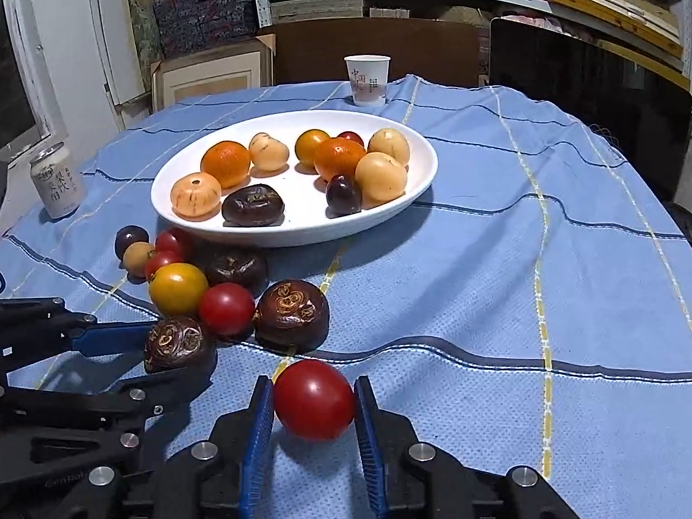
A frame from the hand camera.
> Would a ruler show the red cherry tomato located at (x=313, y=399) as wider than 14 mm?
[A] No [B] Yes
B
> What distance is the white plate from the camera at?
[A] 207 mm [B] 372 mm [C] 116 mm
A
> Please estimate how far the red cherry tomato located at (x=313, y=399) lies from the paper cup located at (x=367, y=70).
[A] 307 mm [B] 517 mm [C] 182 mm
B
